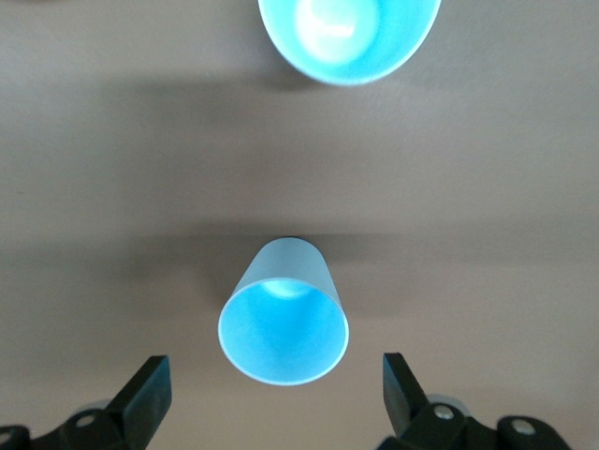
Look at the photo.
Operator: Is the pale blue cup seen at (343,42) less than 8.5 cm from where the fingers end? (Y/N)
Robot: N
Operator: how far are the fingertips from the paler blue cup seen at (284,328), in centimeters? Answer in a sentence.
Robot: Distance from the claw tips to the paler blue cup seen at (284,328) is estimated at 11.3 cm.
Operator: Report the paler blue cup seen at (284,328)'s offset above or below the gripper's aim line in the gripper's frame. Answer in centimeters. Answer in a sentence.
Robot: The up/down move of the end effector in its own frame that lines it up with the paler blue cup seen at (284,328) is 3.1 cm down.
